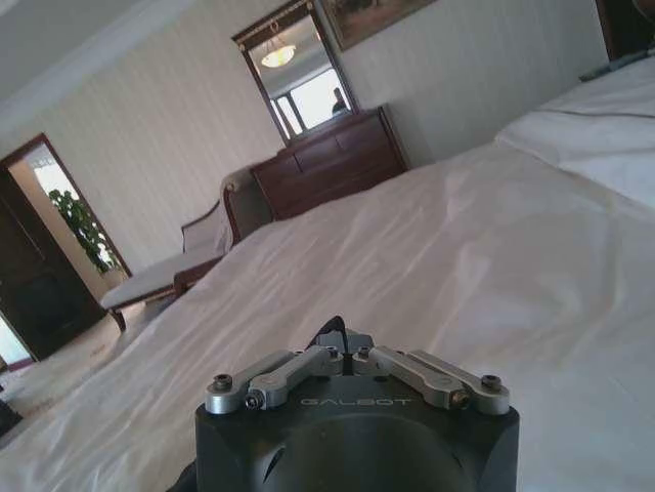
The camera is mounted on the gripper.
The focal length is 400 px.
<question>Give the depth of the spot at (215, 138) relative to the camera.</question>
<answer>About 3735 mm.</answer>
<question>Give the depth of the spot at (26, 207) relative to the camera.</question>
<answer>About 4508 mm.</answer>
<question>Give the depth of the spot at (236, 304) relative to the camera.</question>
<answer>About 950 mm.</answer>
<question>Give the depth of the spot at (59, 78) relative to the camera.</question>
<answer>About 3772 mm.</answer>
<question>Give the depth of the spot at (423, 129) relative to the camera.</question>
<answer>About 3327 mm.</answer>
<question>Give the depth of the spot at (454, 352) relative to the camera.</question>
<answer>About 465 mm.</answer>
